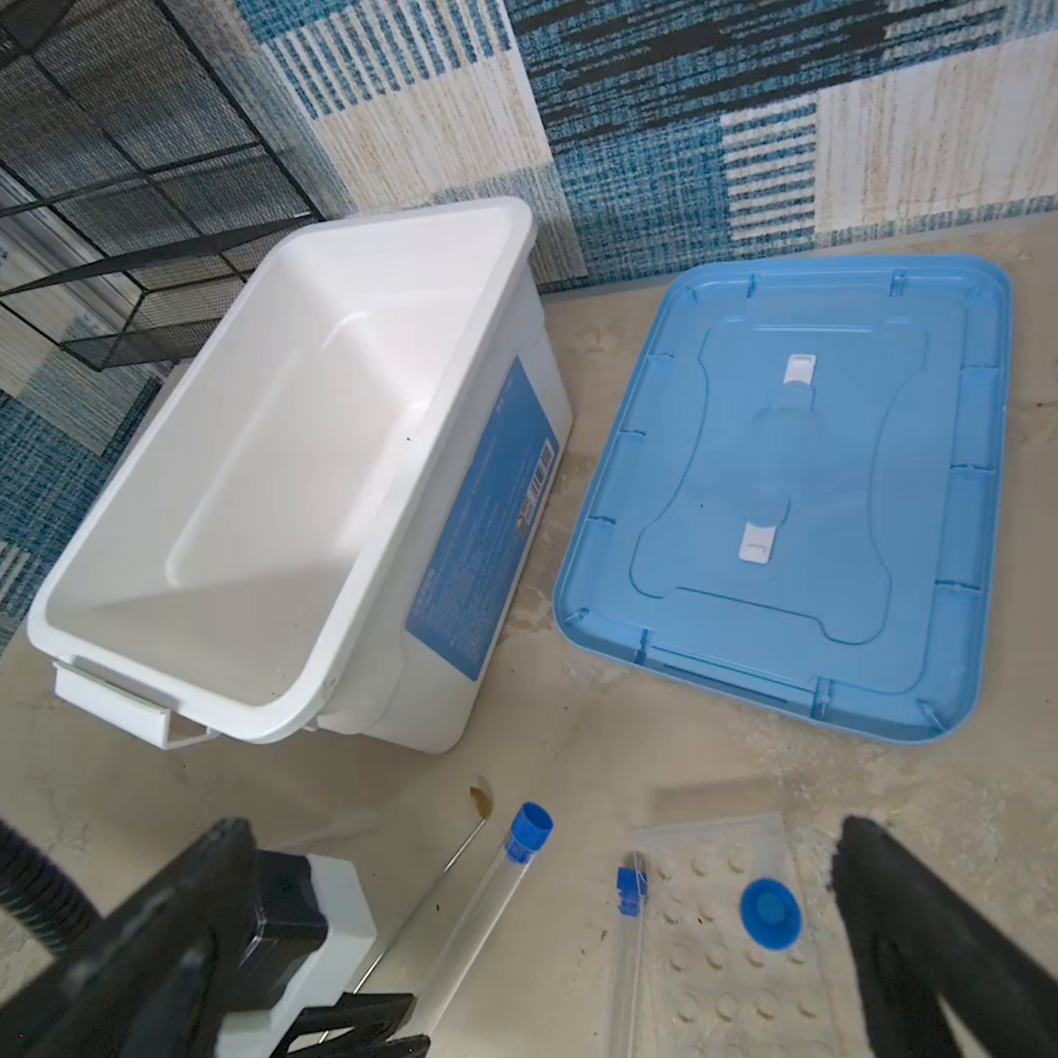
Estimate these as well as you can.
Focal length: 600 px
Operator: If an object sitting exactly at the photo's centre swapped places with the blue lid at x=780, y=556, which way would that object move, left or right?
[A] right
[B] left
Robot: A
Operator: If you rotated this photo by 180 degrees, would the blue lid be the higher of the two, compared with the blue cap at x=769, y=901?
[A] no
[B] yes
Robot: A
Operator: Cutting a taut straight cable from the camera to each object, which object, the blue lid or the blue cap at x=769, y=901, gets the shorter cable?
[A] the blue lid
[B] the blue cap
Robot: B
